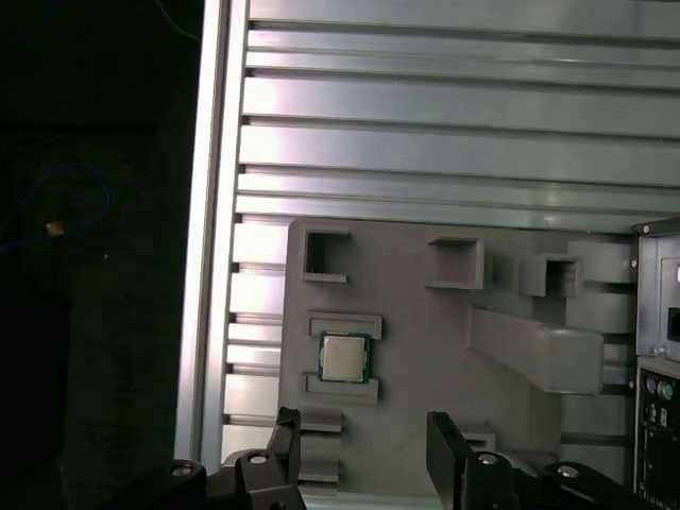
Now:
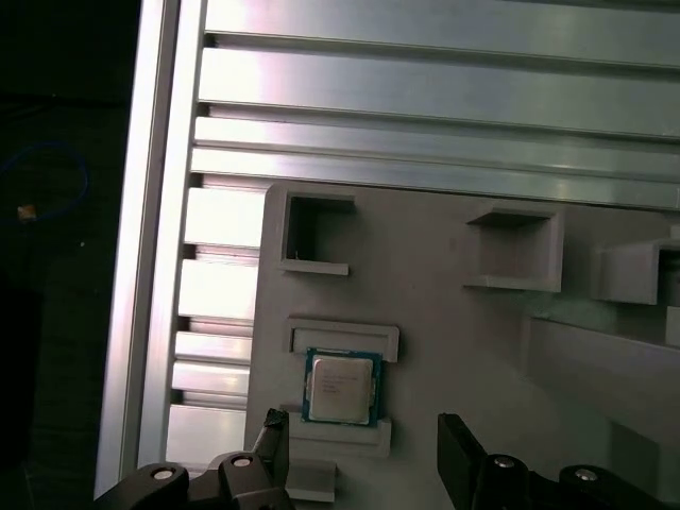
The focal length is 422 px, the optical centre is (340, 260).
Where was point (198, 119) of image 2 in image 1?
[240, 176]
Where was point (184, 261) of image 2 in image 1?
[232, 275]
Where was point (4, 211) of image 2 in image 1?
[34, 228]
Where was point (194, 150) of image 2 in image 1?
[238, 197]
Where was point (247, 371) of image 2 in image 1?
[278, 349]
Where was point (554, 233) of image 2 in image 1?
[478, 251]
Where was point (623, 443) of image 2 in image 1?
[537, 392]
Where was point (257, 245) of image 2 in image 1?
[283, 262]
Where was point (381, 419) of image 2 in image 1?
[371, 377]
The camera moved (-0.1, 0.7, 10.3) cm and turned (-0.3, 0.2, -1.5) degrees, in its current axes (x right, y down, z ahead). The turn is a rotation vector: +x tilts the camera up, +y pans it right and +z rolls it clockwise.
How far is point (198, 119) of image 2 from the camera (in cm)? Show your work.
In image 1: (240, 176)
Lens distortion: small
Without the rotation = (240, 176) rotated by (0.3, -0.2, 1.5) degrees = (241, 171)
Parallax in y = 171 - 119 = 52 px
Pixels from centre = 171 - 260 = -89 px
Depth = (focal length * move down - pixels from centre * move ahead) / parallax = (422 * 0.7 - (-89) * 10.3) / 52 = (295.4 - (-916.7)) / 52 = 1212.1 / 52 = 23.3 cm
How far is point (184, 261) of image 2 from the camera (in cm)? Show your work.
In image 1: (232, 275)
Lens distortion: small
Without the rotation = (232, 275) rotated by (0.3, -0.2, 1.5) degrees = (230, 270)
Parallax in x = 230 - 184 = 46 px
Pixels from centre = 230 - 340 = -110 px
Depth = (focal length * move right - pixels from centre * move ahead) / parallax = (422 * (-0.1) - (-110) * 10.3) / 46 = (-42.2 - (-1133)) / 46 = 1090.8 / 46 = 23.7 cm
